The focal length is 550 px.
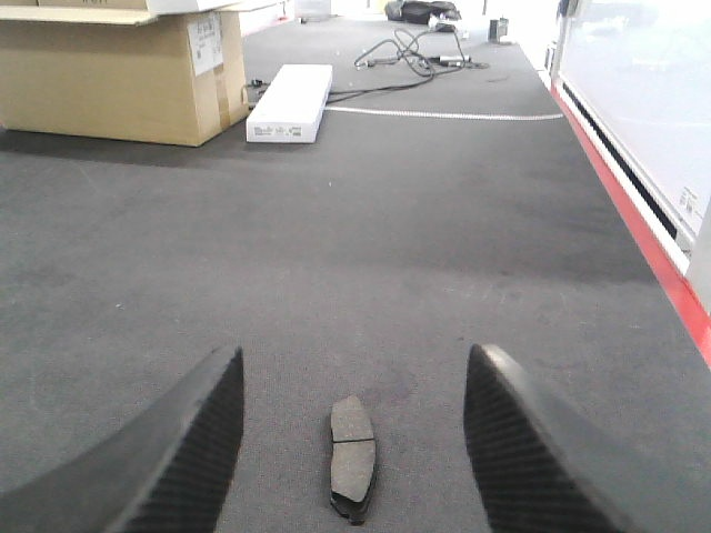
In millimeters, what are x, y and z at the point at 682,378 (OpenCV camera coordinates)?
(301, 119, 511)

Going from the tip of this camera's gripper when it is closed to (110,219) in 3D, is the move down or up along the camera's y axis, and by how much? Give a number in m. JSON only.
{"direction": "up", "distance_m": 0.074}

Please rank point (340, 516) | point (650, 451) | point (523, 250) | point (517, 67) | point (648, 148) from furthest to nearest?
point (517, 67), point (648, 148), point (523, 250), point (650, 451), point (340, 516)

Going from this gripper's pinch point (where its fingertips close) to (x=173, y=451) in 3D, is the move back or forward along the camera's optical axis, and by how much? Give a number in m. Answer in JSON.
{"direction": "back", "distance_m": 0.043}

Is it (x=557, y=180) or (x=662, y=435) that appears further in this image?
(x=557, y=180)

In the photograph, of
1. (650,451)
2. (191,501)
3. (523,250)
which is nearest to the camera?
(191,501)

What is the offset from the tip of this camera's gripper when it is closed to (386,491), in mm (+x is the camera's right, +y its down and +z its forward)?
(22, 147, 284)

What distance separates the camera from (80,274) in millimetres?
666

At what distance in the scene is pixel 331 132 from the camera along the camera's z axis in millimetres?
1192

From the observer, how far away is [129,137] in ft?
3.660

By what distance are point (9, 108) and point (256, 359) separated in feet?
3.151

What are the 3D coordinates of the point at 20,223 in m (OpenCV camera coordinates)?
(-0.479, -0.037, 0.790)

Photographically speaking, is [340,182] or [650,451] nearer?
[650,451]

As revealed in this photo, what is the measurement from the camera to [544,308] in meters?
0.610

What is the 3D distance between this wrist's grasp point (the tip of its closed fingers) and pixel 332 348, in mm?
433

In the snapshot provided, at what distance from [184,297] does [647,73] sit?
2.789 feet

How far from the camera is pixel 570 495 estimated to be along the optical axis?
7.1cm

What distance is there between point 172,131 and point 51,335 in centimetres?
61.8

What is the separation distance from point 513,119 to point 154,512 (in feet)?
4.306

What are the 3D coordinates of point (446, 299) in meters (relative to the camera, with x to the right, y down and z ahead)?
(0.103, 0.057, 0.625)

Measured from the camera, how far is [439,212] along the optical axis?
0.833 m

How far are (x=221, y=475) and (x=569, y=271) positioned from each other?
645mm

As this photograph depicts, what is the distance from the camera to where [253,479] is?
0.413 meters

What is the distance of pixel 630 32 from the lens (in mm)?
1085

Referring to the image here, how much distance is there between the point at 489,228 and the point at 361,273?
0.223 m

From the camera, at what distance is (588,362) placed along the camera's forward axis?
0.530 meters

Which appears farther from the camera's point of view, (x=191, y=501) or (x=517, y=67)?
(x=517, y=67)
